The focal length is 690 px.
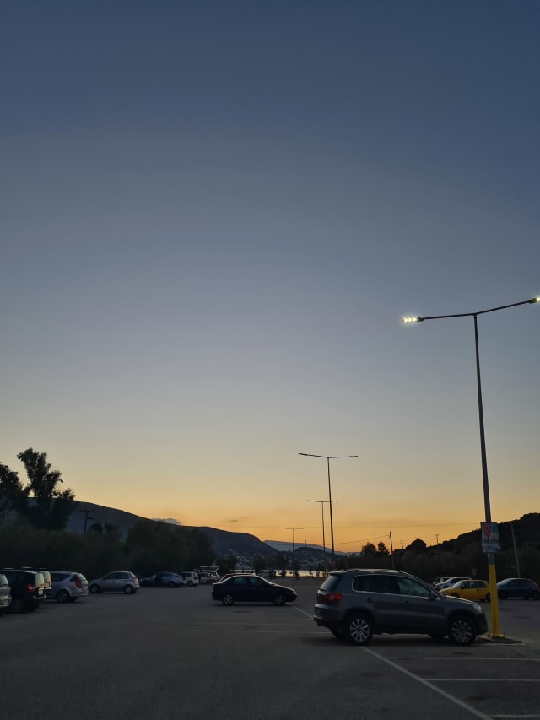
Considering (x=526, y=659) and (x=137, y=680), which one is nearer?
(x=137, y=680)

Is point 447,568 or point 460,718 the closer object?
point 460,718

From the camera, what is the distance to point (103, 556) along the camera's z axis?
70750 millimetres

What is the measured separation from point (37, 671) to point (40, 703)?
306cm

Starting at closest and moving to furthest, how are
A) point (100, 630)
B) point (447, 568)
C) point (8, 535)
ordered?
point (100, 630)
point (8, 535)
point (447, 568)

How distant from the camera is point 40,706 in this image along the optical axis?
9523 millimetres

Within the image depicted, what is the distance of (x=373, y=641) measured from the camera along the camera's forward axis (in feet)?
61.6

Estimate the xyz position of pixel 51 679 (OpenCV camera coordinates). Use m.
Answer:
(-3.68, 5.39, 11.73)

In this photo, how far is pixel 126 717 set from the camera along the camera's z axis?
8977 mm

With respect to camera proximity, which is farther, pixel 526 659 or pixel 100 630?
pixel 100 630

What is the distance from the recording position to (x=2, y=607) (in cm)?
2416

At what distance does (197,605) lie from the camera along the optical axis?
114 ft

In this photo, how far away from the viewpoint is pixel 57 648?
52.1 feet

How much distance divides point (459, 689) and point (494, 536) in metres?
9.55

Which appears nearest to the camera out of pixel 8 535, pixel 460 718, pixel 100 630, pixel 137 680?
pixel 460 718

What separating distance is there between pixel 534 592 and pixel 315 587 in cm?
2614

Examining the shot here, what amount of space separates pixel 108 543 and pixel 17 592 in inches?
1832

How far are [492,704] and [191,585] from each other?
67494 mm

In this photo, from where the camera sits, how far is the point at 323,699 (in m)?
10.4

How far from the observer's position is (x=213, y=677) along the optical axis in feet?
40.0

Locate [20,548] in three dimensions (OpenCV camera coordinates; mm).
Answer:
(-19800, 14942, 55125)

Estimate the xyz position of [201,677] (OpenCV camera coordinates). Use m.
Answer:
(-1.21, 5.57, 12.19)

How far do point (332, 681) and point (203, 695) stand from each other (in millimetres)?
2568
